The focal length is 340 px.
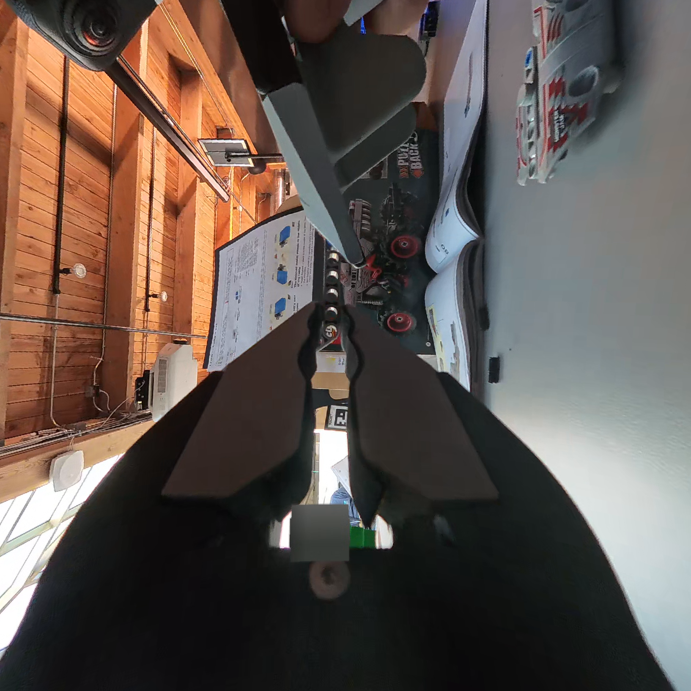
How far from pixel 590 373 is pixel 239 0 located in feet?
0.555

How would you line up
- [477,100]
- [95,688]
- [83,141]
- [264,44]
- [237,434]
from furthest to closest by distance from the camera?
[83,141] → [477,100] → [264,44] → [237,434] → [95,688]

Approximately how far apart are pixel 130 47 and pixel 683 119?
5.132 m

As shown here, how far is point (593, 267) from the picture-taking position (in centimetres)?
12.6

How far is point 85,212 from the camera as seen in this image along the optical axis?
10.238 feet

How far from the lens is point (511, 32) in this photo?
0.201 m

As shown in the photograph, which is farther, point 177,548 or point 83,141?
point 83,141

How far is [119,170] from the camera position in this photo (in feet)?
11.276

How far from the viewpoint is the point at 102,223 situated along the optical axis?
3329mm

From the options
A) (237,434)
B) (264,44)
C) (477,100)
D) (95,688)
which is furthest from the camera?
(477,100)

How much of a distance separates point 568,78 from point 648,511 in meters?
0.143

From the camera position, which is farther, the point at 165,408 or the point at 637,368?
the point at 165,408

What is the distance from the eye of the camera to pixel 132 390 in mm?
3421

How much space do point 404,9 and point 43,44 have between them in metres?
4.269

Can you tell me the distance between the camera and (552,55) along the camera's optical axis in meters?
0.127

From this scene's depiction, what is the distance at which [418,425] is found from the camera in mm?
80

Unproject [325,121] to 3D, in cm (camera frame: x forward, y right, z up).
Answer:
(12.3, -0.8, 8.2)

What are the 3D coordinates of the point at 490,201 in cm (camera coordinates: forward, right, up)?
(23.0, 9.6, 9.6)

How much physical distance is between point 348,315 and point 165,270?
16.446ft

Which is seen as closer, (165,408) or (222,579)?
(222,579)

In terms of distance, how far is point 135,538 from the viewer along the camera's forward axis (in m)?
0.057

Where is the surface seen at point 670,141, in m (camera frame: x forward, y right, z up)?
(0.095, 0.088, 0.056)

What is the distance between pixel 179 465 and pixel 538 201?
0.184 metres
